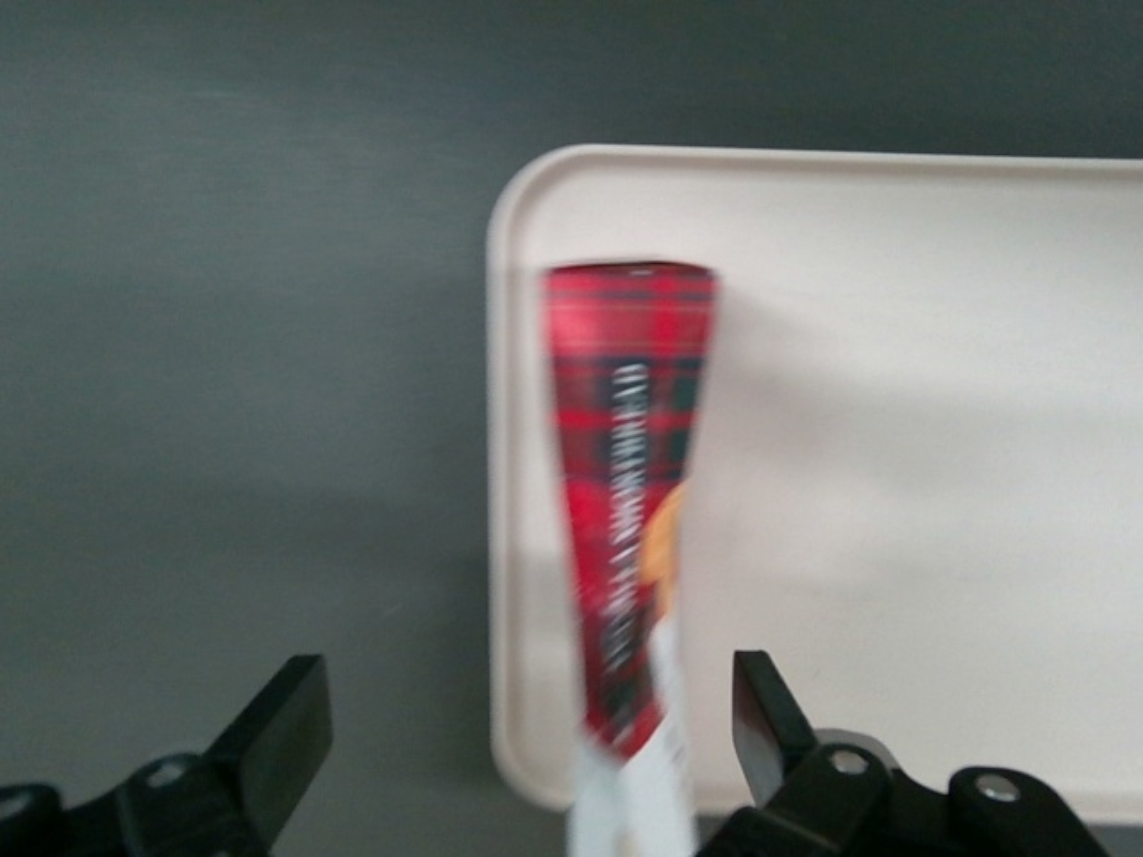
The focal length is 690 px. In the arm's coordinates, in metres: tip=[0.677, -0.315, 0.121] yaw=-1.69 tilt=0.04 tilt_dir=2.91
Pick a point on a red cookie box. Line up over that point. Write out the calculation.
Red cookie box: at (629, 518)
Spot straight below the gripper: (544, 514)
Offset right in the image ≈ 0.024 m
Offset up in the image ≈ 0.031 m
Image right, in the arm's axes = (cos(yaw), sin(yaw)) = (cos(-1.69), sin(-1.69)) = (-0.119, -0.993)
Image up, in the arm's axes = (-sin(yaw), cos(yaw)) = (0.993, -0.119)
Move = offset right × image right + offset up × image up = 0.024 × (-0.119, -0.993) + 0.031 × (0.993, -0.119) = (0.028, -0.028) m
Goal = tip + move = (0.677, -0.315) + (0.028, -0.028) = (0.705, -0.343) m
Distance to move = √(0.028² + (-0.028)²) = 0.040 m
Lined up before moving (within 0.02 m)? 0.040 ≥ 0.02, so no
